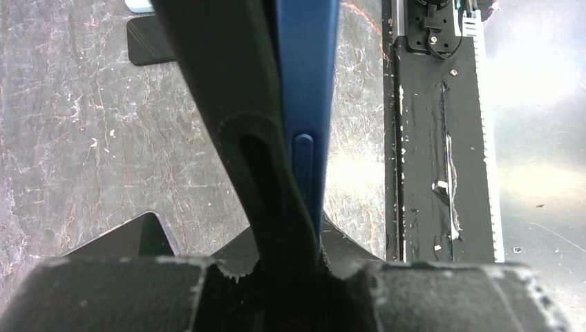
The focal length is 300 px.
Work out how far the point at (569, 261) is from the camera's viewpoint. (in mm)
371 mm
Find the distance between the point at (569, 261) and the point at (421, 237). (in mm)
190 mm
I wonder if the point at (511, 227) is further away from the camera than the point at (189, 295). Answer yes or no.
yes
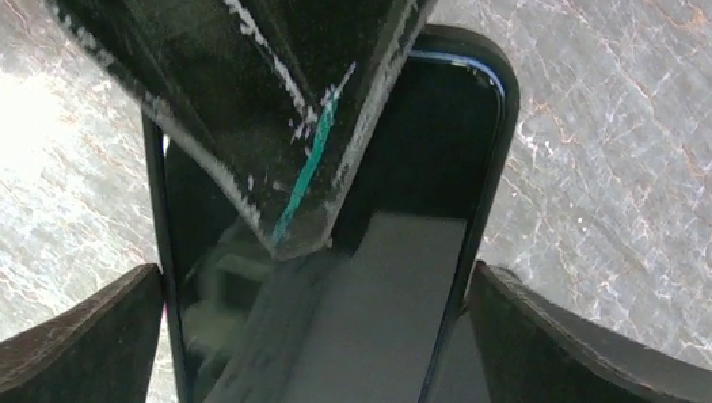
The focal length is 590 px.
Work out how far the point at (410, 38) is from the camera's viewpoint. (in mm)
95 mm
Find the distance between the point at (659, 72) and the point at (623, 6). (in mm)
56 mm
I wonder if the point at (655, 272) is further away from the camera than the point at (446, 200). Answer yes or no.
yes
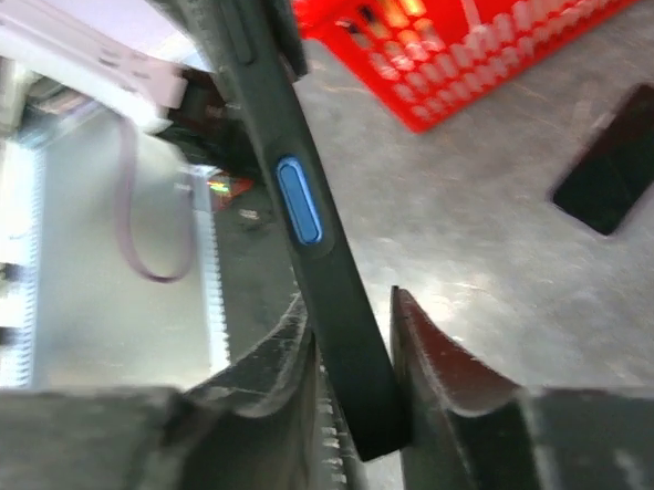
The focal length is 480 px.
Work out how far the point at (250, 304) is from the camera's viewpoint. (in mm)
562 mm
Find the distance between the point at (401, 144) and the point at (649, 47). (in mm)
259 mm
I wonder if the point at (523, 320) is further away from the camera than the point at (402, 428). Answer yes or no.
yes
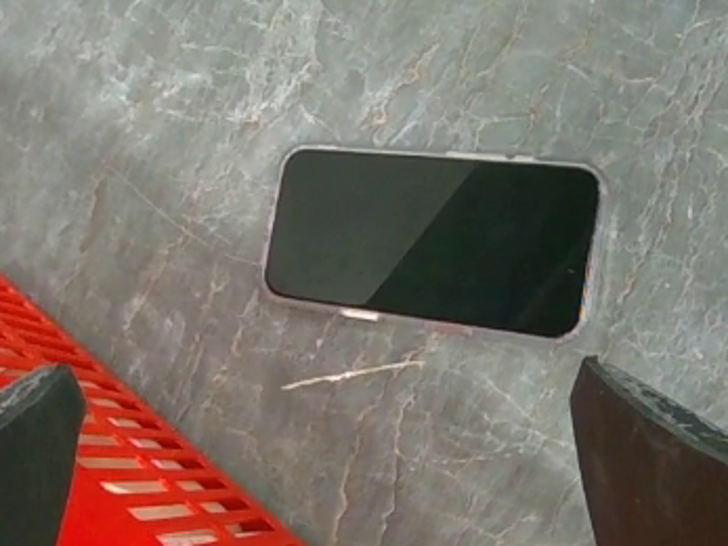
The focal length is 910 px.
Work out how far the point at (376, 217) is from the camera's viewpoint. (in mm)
403 mm
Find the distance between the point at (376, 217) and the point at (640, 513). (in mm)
292 mm
